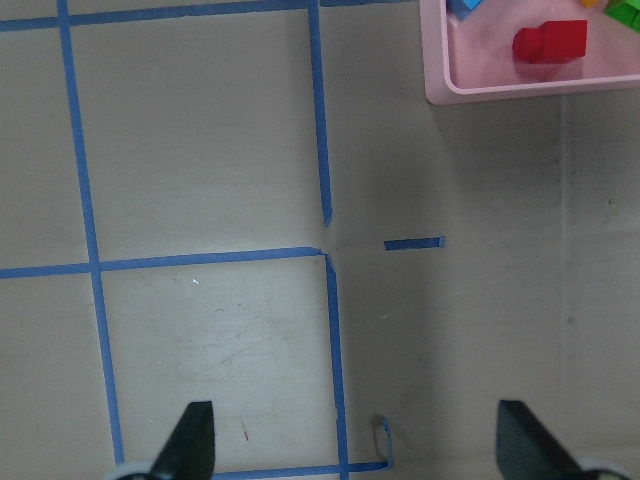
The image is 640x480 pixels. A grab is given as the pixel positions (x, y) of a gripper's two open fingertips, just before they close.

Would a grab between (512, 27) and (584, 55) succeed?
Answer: Yes

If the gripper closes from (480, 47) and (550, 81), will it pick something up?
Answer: No

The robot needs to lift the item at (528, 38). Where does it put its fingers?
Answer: [[546, 15], [546, 74]]

